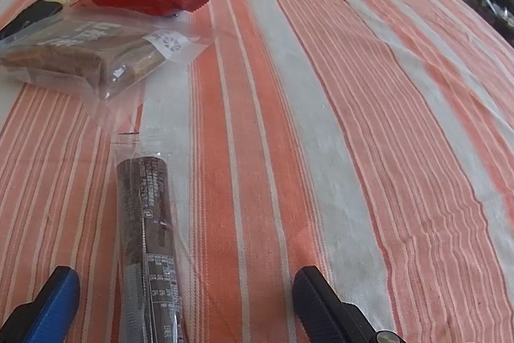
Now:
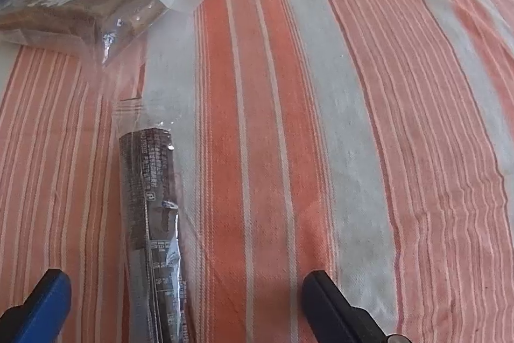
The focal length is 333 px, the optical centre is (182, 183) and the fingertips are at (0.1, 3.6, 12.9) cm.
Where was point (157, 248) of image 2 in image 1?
[154, 262]
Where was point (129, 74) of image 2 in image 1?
[127, 113]
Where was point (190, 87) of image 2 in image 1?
[185, 128]
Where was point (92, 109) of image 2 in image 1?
[90, 143]
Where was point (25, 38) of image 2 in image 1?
[29, 76]
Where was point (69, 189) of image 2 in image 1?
[62, 212]
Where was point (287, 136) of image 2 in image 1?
[275, 172]
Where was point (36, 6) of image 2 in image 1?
[45, 45]
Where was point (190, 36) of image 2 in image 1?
[184, 86]
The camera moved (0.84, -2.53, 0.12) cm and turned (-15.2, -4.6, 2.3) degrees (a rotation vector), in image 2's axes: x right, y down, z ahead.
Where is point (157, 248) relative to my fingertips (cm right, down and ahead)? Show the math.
In image 1: (154, 262)
Lens distortion: small
Corrected for the turn = (154, 262) rotated by (15.2, 4.6, -2.3) degrees = (183, 173)
Shift in y = 173 - 248 = -75 px
Pixels from centre = 173 - 183 = -10 px
Depth = (focal length * move down - pixels from centre * move ahead) / shift = (333 * (-2.53) - (-10) * 0.12) / (-75) = (-842.49 - (-1.2)) / (-75) = -841.29 / (-75) = 11.2 cm
Right of the camera = (x - centre x) * depth / focal length = (157 - 182) * 11.2 / 333 = -0.8 cm
Down from the camera = (y - centre y) * depth / focal length = (248 - 183) * 11.2 / 333 = 2.2 cm
Offset = (right, down, depth) - fingertips = (-0.8, 2.2, 11.2) - (0.1, 3.6, 12.9) = (-0.9, -1.4, -1.7) cm
If I closed now, would that point be between the fingertips? maybe
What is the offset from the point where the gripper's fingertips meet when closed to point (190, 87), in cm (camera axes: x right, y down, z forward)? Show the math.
In image 1: (185, 128)
Lens distortion: small
Corrected for the turn = (185, 128) rotated by (15.2, 4.6, -2.3) degrees = (209, 30)
Shift in y = 30 - 87 = -57 px
Pixels from centre = 30 - 183 = -153 px
Depth = (focal length * move down - pixels from centre * move ahead) / shift = (333 * (-2.53) - (-153) * 0.12) / (-57) = (-842.49 - (-18.36)) / (-57) = -824.13 / (-57) = 14.5 cm
Right of the camera = (x - centre x) * depth / focal length = (190 - 182) * 14.5 / 333 = 0.3 cm
Down from the camera = (y - centre y) * depth / focal length = (87 - 183) * 14.5 / 333 = -4.2 cm
Offset = (right, down, depth) - fingertips = (0.3, -4.2, 14.5) - (0.1, 3.6, 12.9) = (0.2, -7.8, 1.6) cm
If I closed now, would that point be between the fingertips? no
